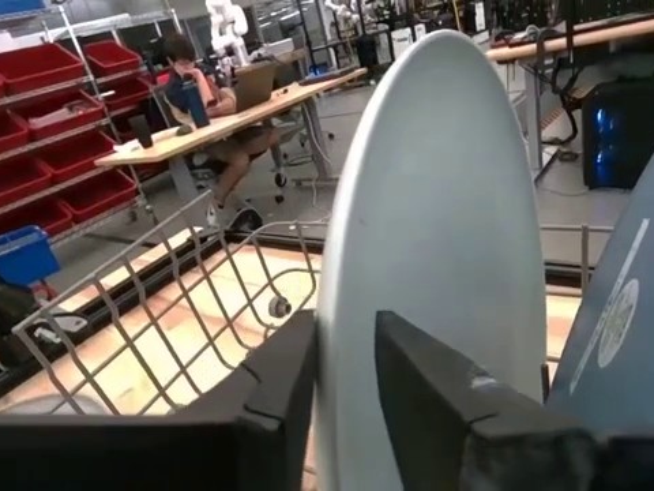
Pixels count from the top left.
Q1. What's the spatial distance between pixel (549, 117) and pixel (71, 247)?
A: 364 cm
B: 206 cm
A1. A

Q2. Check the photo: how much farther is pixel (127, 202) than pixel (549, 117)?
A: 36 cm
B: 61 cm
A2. B

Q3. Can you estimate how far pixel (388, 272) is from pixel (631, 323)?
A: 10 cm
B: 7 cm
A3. A

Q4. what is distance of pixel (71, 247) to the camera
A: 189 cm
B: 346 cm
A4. B

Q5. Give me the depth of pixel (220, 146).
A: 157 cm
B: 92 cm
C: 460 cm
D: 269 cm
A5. D

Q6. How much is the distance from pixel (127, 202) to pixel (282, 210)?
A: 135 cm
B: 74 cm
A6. A

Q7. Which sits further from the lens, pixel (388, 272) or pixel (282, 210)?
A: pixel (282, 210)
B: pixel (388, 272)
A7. A

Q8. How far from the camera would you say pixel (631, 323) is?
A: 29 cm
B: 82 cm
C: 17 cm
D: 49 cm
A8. C

